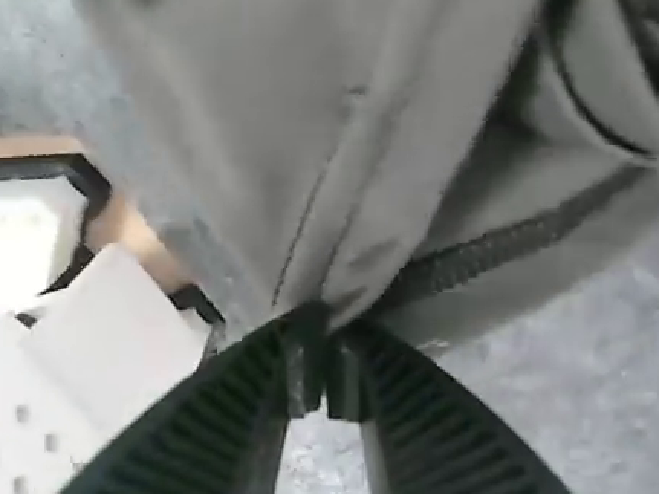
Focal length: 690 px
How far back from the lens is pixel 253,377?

11.2 centimetres

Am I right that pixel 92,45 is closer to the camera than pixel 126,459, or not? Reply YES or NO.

NO

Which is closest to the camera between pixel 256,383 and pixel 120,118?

pixel 256,383

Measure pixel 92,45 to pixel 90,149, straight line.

3.1 centimetres

